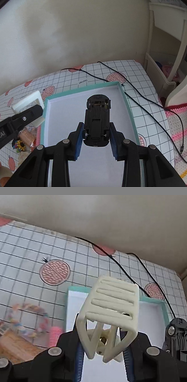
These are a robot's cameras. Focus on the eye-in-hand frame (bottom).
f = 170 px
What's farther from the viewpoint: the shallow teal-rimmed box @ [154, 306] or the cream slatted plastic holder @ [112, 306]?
The shallow teal-rimmed box is the more distant one.

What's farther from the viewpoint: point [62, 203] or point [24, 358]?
Point [62, 203] is the more distant one.

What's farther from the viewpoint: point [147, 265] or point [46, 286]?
Point [147, 265] is the more distant one.

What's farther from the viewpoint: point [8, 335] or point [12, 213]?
Point [12, 213] is the more distant one.

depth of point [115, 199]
I'd estimate 41.9 centimetres.

